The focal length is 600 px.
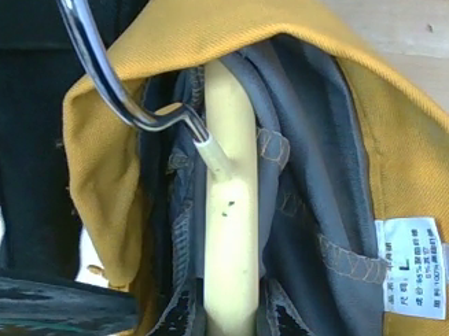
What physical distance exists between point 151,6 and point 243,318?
0.082 meters

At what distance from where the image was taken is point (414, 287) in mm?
144

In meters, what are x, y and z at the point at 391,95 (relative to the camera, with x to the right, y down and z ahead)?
(0.040, -0.017, 0.143)

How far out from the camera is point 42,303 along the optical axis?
11.6 centimetres

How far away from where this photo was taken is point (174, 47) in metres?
0.131

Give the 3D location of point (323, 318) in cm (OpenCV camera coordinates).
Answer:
(2.6, 4.0, 15.2)

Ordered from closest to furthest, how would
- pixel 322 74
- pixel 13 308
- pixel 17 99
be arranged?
pixel 13 308 < pixel 322 74 < pixel 17 99

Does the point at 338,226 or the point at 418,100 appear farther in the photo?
the point at 338,226

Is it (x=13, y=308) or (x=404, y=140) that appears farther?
(x=404, y=140)

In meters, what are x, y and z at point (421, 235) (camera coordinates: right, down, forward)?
(0.049, 0.017, 0.143)

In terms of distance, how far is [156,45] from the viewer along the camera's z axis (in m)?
0.134

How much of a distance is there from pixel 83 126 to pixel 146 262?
4.9cm

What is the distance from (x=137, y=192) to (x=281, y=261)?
1.78 inches

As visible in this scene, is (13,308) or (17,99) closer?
(13,308)

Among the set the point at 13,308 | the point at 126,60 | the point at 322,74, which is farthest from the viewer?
the point at 322,74

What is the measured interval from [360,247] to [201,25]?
0.068 m

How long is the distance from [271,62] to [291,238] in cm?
4.5

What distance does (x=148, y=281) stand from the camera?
0.174 m

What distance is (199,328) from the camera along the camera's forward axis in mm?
105

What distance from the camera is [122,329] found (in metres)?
0.137

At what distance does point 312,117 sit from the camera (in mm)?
153

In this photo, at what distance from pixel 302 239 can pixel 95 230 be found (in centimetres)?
5.5

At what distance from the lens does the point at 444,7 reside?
54.7cm
